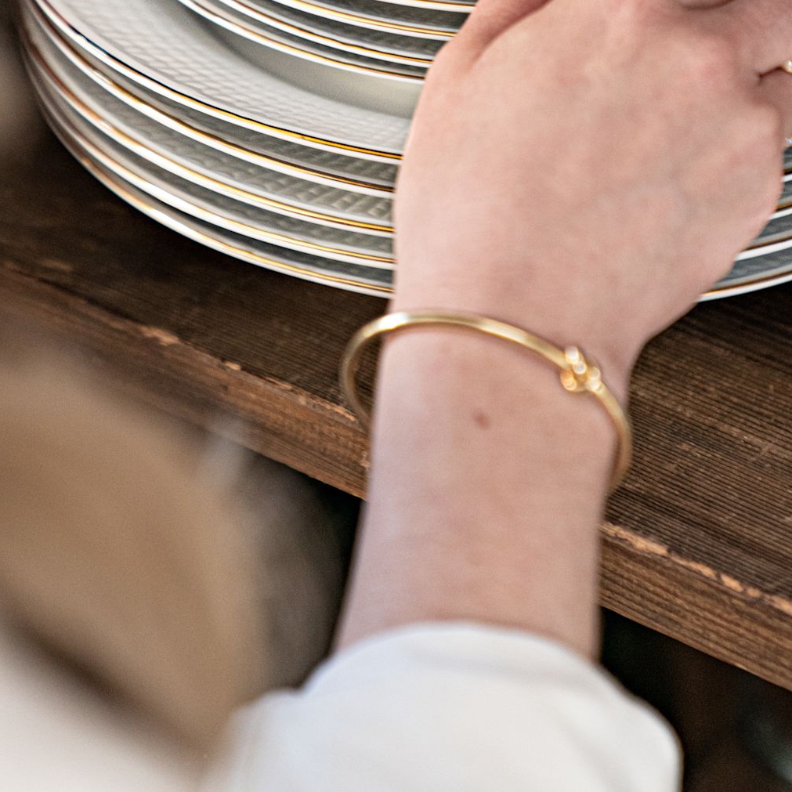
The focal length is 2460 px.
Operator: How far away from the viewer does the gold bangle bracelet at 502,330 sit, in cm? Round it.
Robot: 55 centimeters.
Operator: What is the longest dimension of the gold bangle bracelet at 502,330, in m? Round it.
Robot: 0.06 meters.
